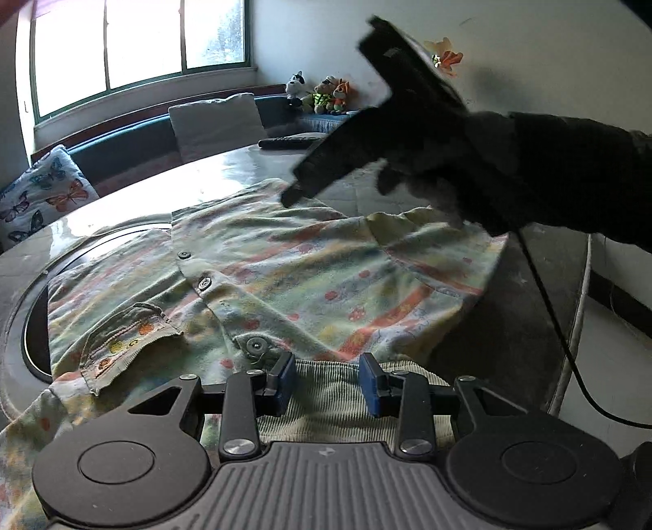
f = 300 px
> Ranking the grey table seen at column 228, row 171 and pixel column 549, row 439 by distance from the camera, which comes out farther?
The grey table seen at column 228, row 171
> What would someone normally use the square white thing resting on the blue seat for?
It is a cushion, normally used to make sitting or leaning more comfortable.
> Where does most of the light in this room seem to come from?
The bright window
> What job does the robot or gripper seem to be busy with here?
Probably folding or arranging clothing
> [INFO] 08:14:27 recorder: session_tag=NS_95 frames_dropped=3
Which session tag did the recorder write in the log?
The recorder logged the session tag NS_95.
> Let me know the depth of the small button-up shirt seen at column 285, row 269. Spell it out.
Twenty-four centimetres
